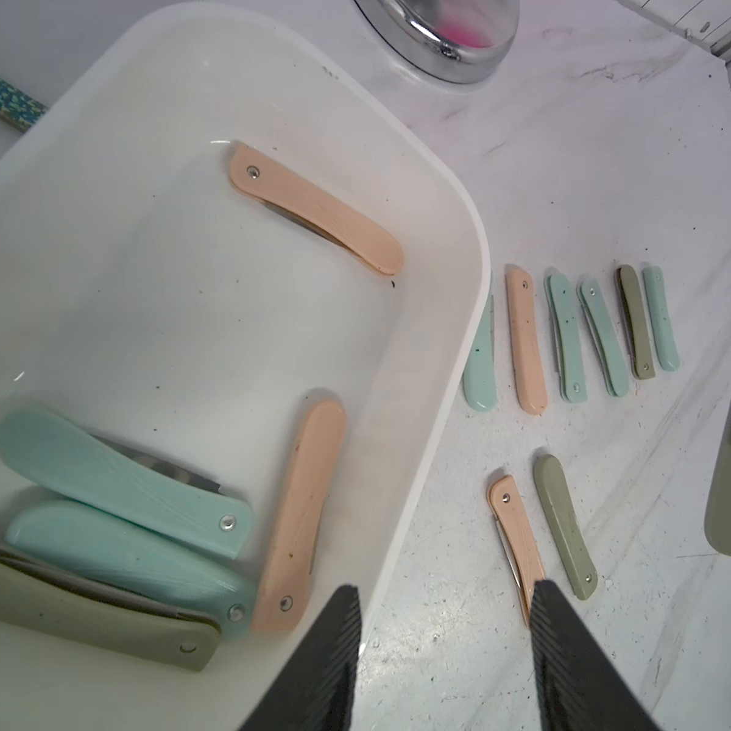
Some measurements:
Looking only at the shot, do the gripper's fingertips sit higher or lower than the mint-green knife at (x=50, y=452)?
lower

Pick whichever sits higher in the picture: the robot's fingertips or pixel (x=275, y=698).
the robot's fingertips

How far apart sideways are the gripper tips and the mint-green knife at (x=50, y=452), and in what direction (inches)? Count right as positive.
-6

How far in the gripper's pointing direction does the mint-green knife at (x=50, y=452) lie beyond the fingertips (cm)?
6

